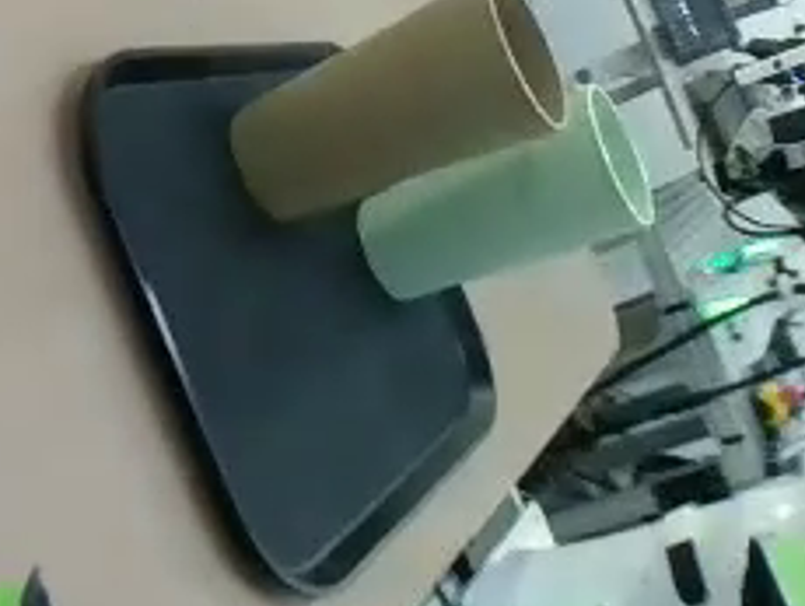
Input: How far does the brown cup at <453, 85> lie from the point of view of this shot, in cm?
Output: ~58.3 centimeters
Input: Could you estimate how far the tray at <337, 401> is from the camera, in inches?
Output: ~25.1 inches
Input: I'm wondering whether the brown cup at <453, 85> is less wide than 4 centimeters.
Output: Nope
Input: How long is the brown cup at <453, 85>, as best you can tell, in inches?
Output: ~6.7 inches
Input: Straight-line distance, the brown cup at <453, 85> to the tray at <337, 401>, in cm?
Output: ~17.5 centimeters
